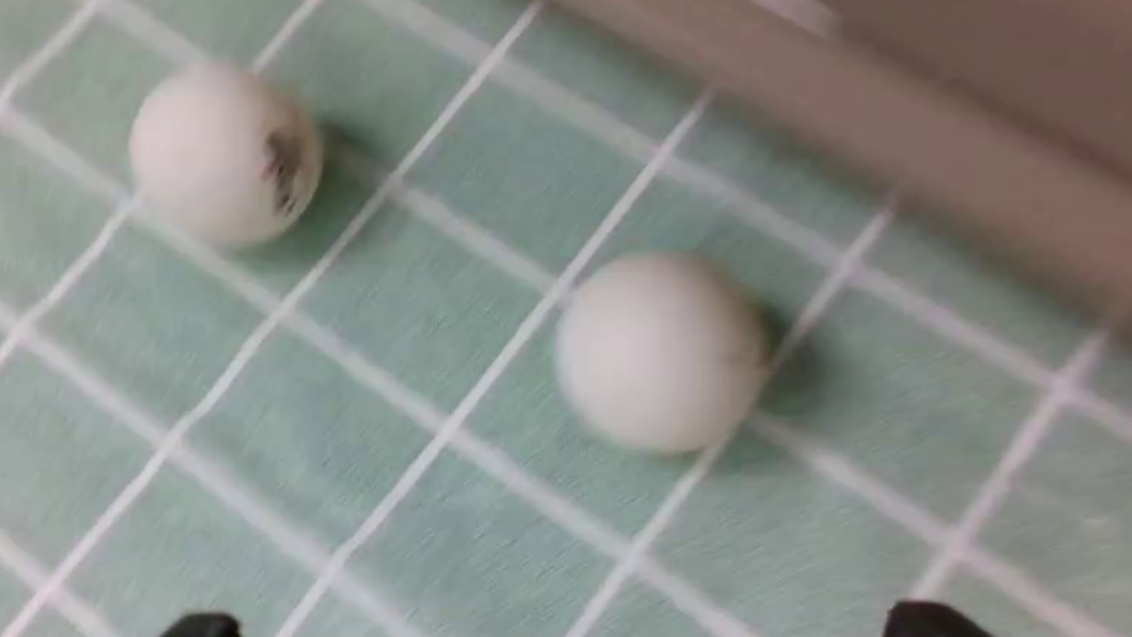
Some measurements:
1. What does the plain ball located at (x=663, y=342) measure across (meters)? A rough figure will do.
0.04m
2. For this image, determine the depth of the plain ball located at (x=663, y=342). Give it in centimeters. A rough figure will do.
25cm
